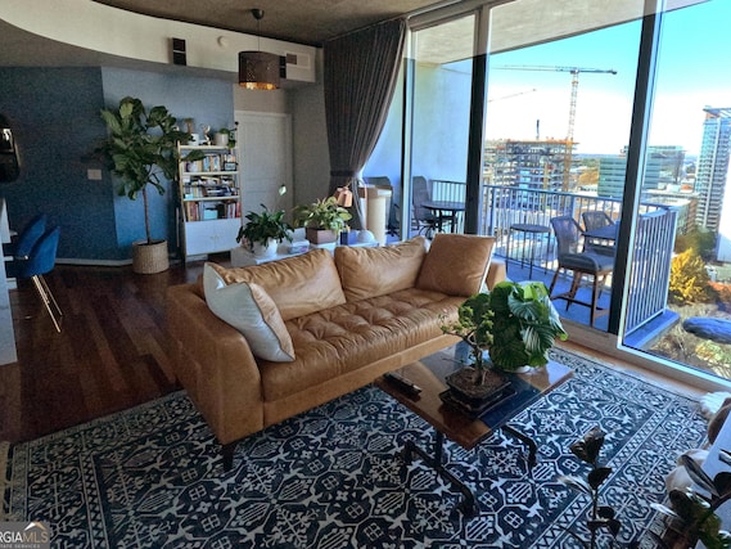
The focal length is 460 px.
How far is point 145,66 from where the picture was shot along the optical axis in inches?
209

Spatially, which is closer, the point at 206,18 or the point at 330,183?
the point at 206,18

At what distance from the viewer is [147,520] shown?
1902mm

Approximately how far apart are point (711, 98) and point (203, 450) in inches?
143

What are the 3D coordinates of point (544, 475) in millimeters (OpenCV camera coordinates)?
(834, 935, 2142)

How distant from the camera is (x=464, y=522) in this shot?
1.88m

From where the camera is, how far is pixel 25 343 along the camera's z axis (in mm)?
3598

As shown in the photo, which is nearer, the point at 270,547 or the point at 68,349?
the point at 270,547

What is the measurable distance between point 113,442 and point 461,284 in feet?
7.55

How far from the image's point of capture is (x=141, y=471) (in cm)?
217

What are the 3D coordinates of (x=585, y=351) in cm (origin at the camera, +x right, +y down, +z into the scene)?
(168, 59, 351)

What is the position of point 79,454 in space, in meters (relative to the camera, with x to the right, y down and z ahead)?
(-1.38, 0.87, 2.29)

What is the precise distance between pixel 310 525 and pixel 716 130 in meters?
3.25

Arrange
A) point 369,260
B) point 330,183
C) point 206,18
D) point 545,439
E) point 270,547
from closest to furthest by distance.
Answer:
1. point 270,547
2. point 545,439
3. point 369,260
4. point 206,18
5. point 330,183

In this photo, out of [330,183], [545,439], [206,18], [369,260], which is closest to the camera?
[545,439]

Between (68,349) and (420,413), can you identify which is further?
(68,349)

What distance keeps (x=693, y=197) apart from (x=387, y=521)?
2853mm

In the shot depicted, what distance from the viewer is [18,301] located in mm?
4542

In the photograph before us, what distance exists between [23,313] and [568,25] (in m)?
5.24

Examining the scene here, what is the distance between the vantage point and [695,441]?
7.72 ft

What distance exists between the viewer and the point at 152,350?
3.48m

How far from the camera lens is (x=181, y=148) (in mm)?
5788

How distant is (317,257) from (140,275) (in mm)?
3409
